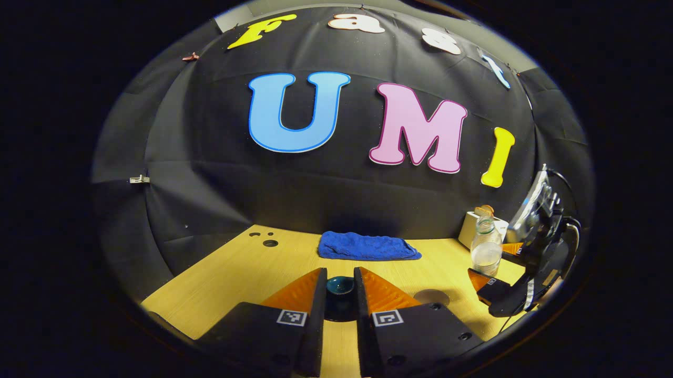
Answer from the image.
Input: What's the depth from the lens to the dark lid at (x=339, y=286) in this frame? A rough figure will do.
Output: 113 mm from the camera.
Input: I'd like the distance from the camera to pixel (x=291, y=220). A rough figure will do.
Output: Around 610 mm.
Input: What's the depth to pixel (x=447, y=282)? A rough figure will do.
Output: Roughly 330 mm from the viewpoint.
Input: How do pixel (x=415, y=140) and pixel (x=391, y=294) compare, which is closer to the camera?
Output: That would be pixel (x=391, y=294).
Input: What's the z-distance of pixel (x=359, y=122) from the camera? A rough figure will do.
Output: The depth is 466 mm.
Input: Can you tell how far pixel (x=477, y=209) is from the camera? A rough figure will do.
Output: Around 510 mm.
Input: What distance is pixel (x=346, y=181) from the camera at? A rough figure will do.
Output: Close to 527 mm.
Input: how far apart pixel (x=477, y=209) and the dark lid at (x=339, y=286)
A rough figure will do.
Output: 707 mm
